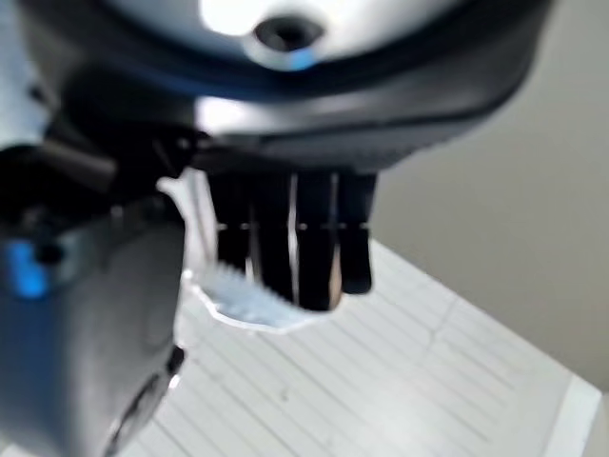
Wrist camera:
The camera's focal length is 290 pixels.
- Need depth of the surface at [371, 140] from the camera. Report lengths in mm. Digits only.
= 63
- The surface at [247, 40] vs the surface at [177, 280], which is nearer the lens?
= surface at [247, 40]
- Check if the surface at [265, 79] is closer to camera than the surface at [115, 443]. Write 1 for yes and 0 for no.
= 1
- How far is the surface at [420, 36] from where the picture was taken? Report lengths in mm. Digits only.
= 46
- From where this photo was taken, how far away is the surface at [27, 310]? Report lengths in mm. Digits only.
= 52
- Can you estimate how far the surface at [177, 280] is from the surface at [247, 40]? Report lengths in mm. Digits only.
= 62
